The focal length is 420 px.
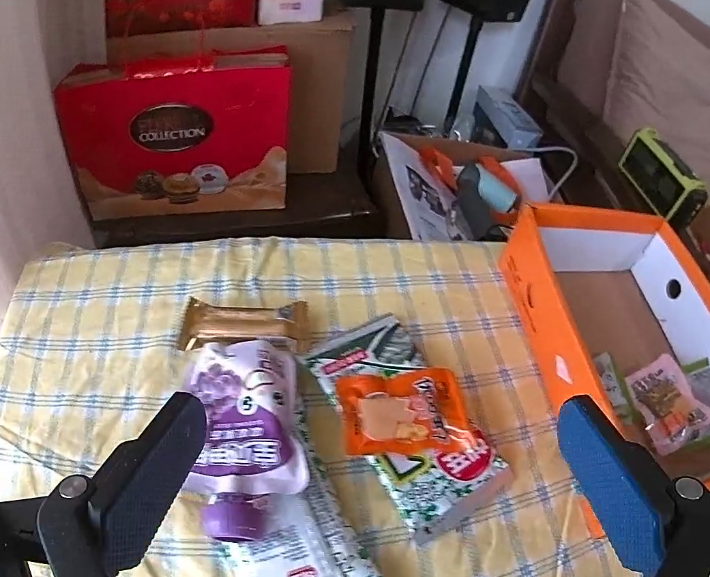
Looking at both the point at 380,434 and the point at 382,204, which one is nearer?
the point at 380,434

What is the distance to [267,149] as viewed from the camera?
21.61 inches

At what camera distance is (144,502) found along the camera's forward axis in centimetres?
7.2

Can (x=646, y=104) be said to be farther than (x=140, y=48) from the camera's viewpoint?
Yes

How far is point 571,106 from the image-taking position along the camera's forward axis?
75.5cm

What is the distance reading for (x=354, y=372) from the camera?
10.38 inches

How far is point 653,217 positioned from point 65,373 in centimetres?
51.0

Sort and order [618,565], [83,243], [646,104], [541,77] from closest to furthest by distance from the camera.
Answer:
[618,565] < [83,243] < [646,104] < [541,77]

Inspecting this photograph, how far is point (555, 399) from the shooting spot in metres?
0.263

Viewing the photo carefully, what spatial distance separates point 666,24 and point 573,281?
0.794m

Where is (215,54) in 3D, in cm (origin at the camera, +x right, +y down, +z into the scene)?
(-18.7, -30.4, 47.0)

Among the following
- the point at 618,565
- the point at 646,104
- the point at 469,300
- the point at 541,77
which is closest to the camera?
the point at 618,565

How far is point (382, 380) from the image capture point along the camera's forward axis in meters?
0.260

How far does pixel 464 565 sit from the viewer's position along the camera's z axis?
0.650 feet

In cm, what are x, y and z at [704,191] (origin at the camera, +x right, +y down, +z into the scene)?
(49.7, -13.7, 43.6)

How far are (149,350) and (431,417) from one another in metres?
0.192

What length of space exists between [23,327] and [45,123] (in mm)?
219

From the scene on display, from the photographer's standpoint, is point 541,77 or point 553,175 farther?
point 541,77

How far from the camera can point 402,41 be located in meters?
0.853

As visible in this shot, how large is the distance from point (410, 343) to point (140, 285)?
0.210 meters

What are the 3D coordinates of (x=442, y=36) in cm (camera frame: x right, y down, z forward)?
(19.9, -59.1, 84.5)

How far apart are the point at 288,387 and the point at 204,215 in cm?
44.8

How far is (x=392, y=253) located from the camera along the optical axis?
35.0 cm
